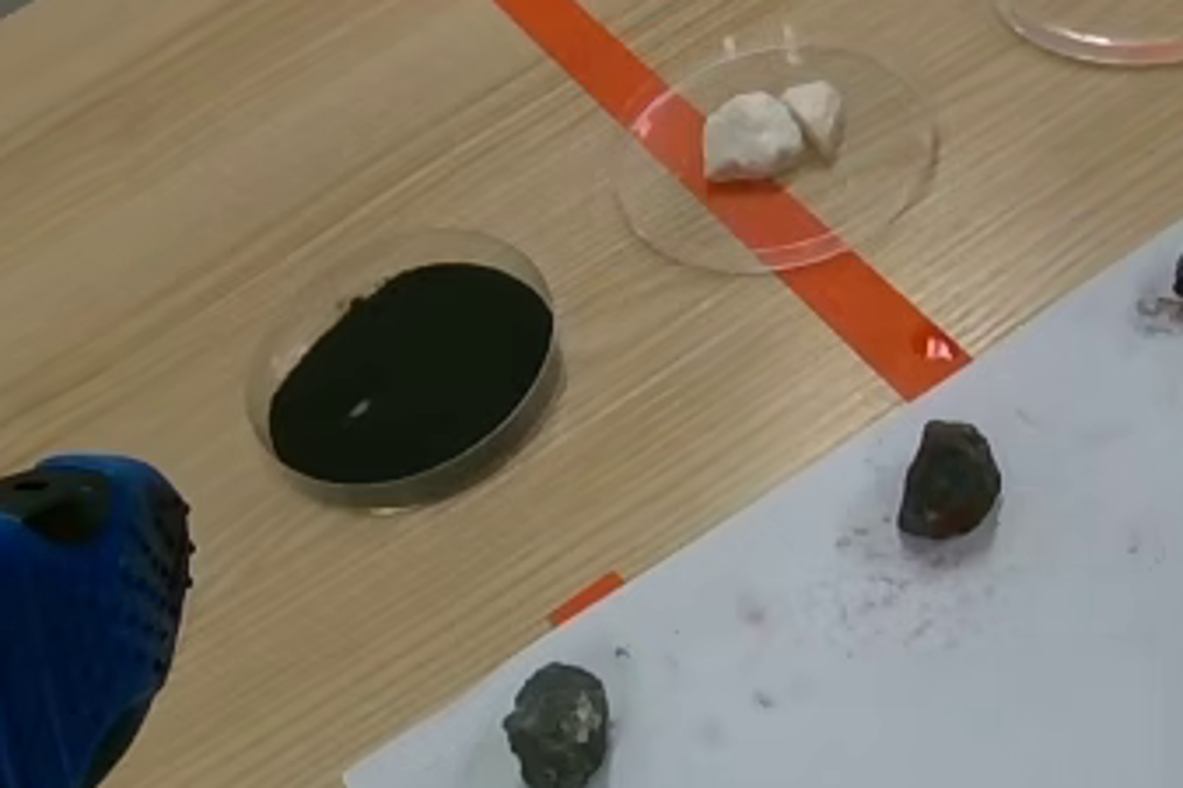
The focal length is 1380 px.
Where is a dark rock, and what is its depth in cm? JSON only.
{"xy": [554, 726], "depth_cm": 29.2}
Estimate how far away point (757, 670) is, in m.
0.308
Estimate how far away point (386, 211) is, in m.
0.425
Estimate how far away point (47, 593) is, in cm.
9.5
